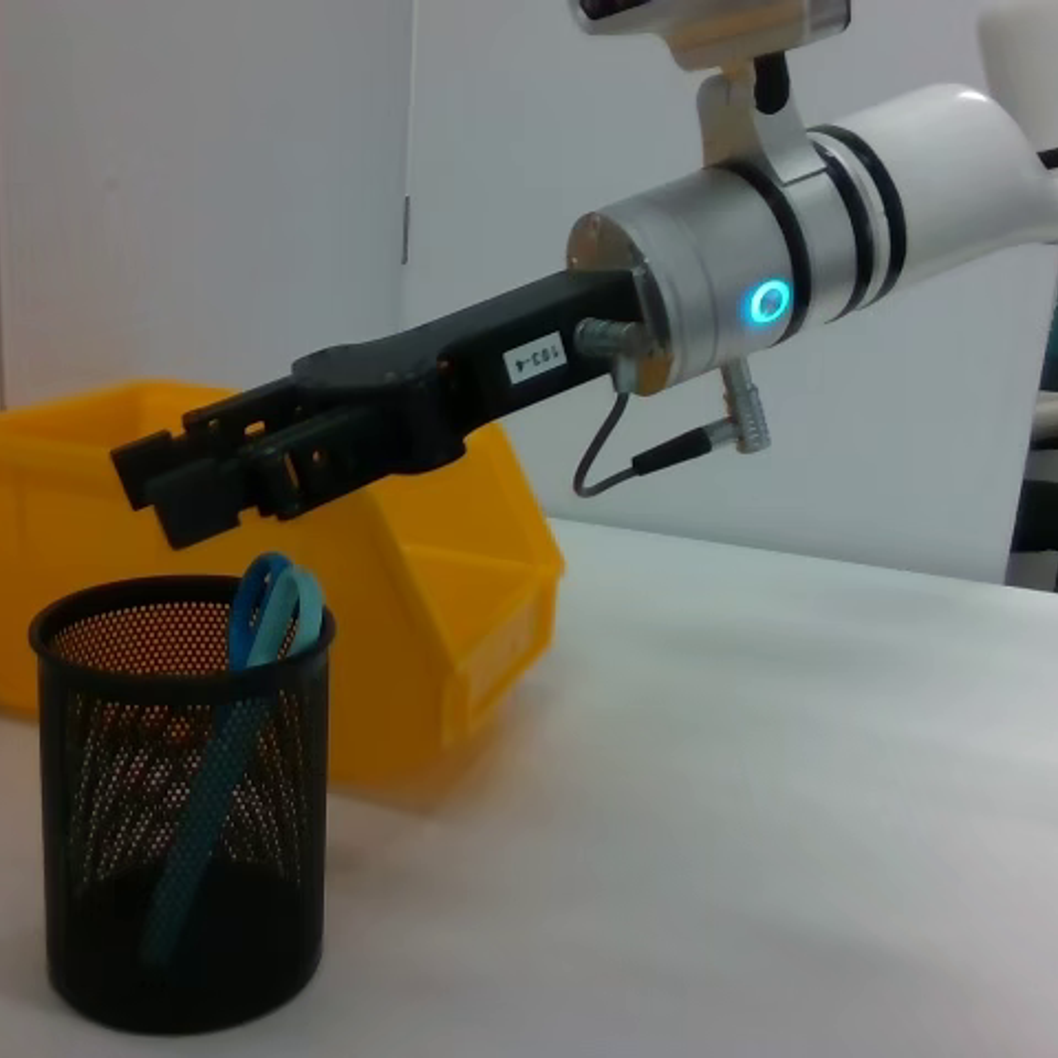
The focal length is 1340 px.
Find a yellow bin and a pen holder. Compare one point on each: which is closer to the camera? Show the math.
Yellow bin: at (402, 574), depth ≈ 46.2 cm
Pen holder: at (142, 699), depth ≈ 33.4 cm
Compare the depths: 33.4 < 46.2
Closer to the camera: pen holder
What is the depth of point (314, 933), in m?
0.39
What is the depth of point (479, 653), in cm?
49.5
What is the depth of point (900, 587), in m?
0.78
